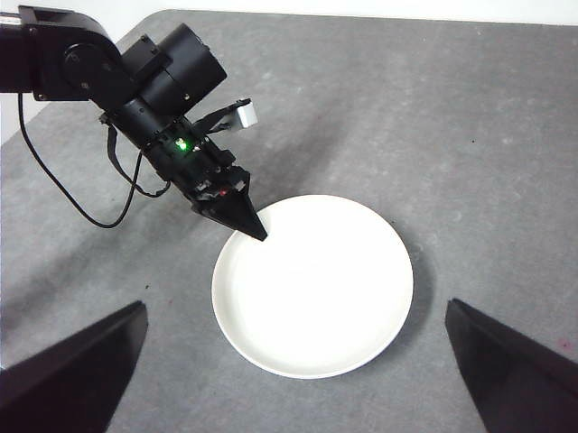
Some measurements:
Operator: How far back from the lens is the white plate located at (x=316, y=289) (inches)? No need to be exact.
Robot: It's about 17 in away.
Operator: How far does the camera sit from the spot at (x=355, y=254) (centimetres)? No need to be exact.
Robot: About 45 cm.
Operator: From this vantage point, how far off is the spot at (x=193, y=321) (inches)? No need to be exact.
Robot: The spot at (x=193, y=321) sits about 18 in away.
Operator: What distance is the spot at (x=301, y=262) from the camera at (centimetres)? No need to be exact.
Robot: I'd say 46 cm.
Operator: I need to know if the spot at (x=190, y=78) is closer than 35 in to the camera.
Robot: Yes
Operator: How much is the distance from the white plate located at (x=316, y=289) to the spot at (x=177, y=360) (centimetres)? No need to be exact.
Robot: About 17 cm, straight-line.
